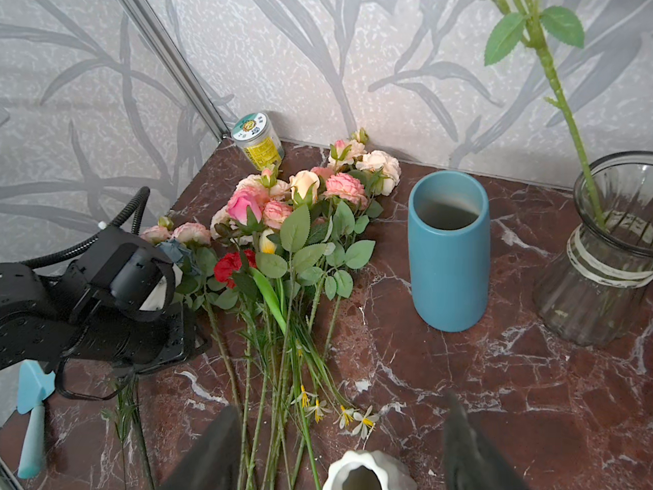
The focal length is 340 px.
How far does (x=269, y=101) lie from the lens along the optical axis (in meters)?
0.732

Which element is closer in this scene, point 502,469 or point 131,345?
point 502,469

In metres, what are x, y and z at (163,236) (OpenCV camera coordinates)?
(-0.309, -0.018, 0.666)

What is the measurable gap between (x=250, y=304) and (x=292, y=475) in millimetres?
215

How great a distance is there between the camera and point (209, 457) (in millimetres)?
78

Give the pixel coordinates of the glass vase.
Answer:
(623, 256)

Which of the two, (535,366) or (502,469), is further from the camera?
(535,366)

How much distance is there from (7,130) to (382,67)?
620 millimetres

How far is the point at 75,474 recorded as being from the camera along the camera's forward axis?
0.537 m

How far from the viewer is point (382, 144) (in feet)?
2.192

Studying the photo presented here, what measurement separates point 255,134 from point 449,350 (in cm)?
50.2

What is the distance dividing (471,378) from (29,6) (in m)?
0.844

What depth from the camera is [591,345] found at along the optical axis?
1.315 ft

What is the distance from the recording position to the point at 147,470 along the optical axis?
0.493 meters

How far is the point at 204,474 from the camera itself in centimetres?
7.3

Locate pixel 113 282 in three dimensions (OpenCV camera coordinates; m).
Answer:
(-0.215, 0.034, 0.357)

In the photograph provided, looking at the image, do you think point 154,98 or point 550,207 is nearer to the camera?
point 550,207

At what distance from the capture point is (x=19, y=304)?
294mm
